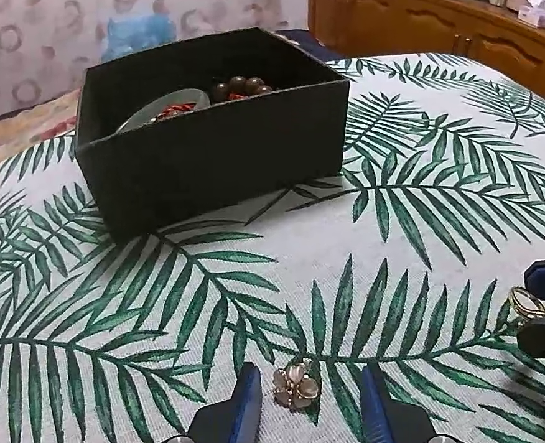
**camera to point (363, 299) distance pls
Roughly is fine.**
Roughly 15 centimeters.

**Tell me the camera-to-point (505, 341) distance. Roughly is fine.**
Roughly 13 centimeters.

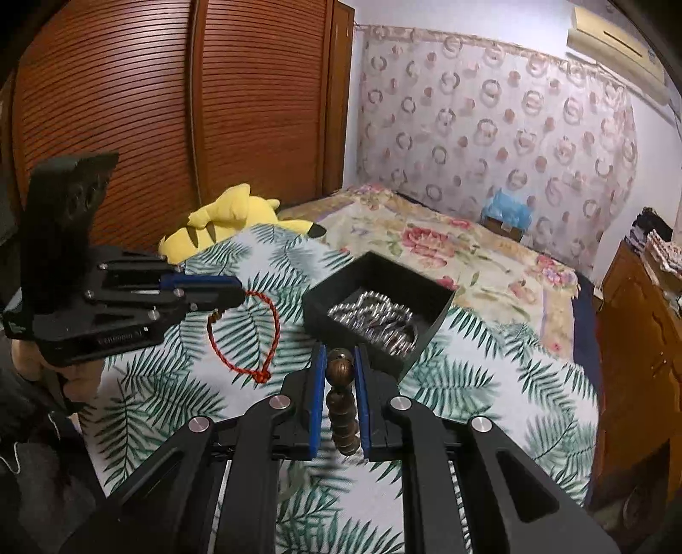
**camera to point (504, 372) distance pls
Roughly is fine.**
Roughly 26 centimeters.

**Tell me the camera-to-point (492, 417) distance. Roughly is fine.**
Roughly 22 centimeters.

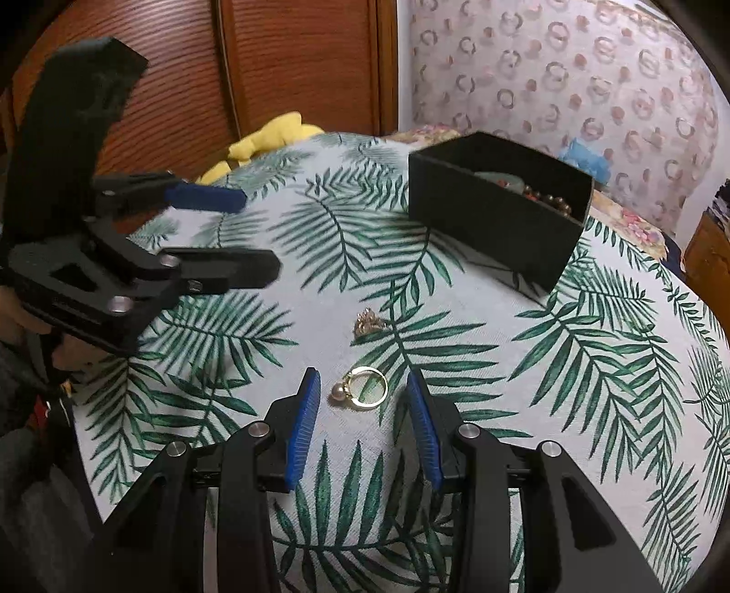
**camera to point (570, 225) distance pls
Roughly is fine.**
Roughly 12 centimeters.

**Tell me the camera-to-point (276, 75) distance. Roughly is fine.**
Roughly 68 centimeters.

